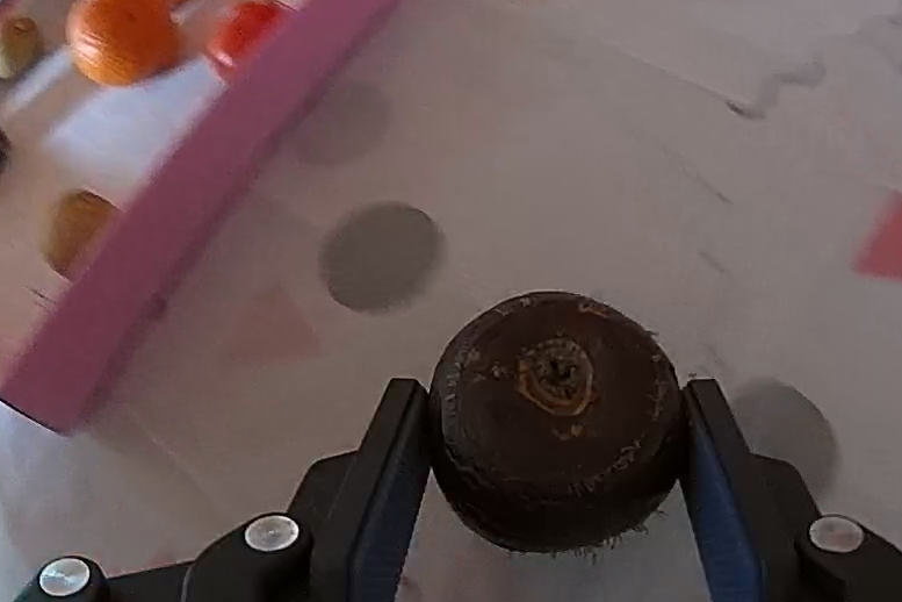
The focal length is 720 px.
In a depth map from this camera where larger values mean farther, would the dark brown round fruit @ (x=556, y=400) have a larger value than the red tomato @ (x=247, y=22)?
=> No
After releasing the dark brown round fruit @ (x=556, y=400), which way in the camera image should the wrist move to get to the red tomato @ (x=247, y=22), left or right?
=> Left
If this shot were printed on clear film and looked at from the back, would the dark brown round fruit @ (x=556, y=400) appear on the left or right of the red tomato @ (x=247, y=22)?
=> Left
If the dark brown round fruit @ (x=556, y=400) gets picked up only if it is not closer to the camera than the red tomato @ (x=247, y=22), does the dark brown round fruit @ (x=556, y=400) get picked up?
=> No
